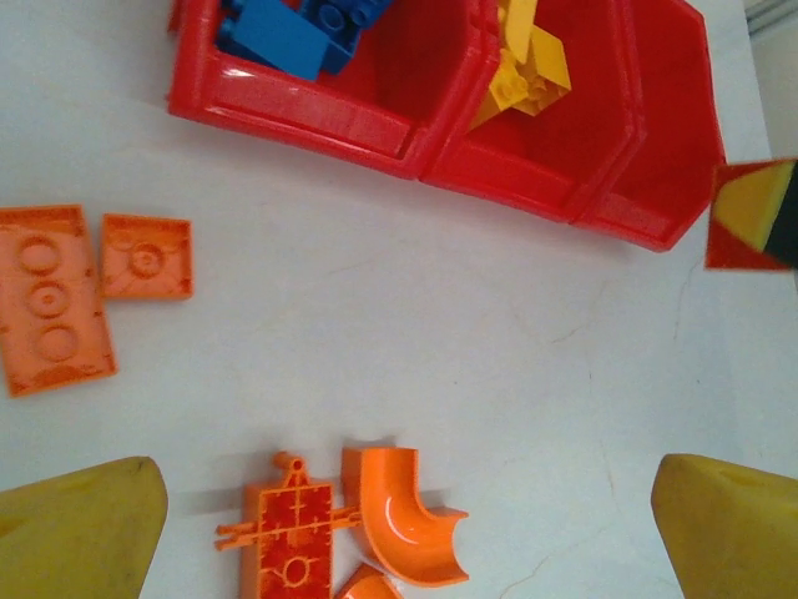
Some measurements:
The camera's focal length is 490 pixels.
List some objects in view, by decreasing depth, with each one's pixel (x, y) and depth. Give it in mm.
red plastic bin: [668, 184], 375 mm
red plastic bin: [552, 164], 322 mm
blue toy brick: [344, 36], 248 mm
orange curved toy piece: [413, 542], 234 mm
blue toy brick: [263, 31], 209 mm
orange square toy brick: [142, 257], 191 mm
orange square toy brick: [54, 330], 172 mm

